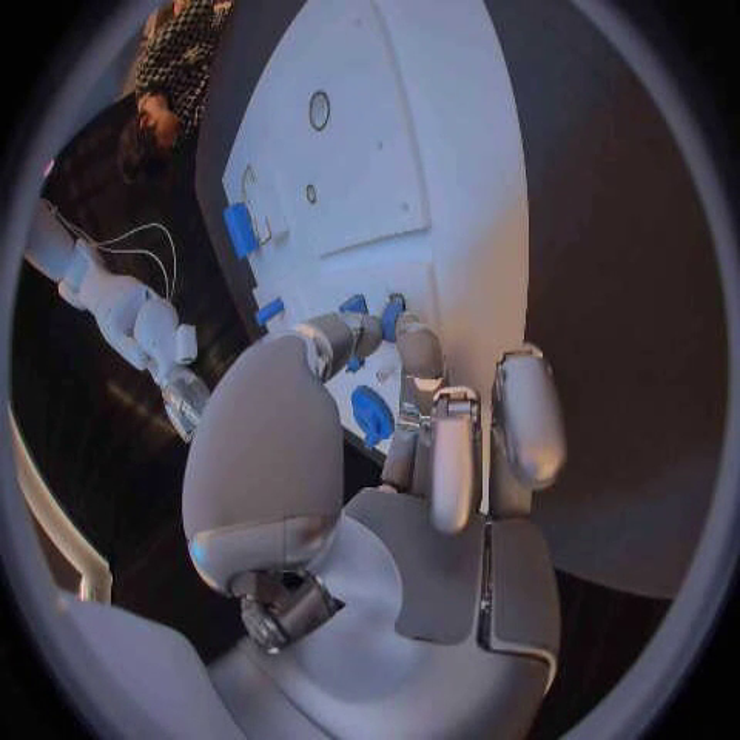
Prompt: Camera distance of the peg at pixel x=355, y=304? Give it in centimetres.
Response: 14.9 centimetres.

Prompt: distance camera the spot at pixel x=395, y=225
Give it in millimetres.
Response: 107 millimetres.

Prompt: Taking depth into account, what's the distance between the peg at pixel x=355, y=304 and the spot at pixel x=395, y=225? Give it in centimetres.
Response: 5.6 centimetres.

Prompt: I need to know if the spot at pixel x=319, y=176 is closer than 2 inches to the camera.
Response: No.

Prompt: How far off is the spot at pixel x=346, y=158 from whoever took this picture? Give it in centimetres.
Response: 10.2 centimetres.

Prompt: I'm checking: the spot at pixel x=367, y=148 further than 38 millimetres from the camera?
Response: Yes.

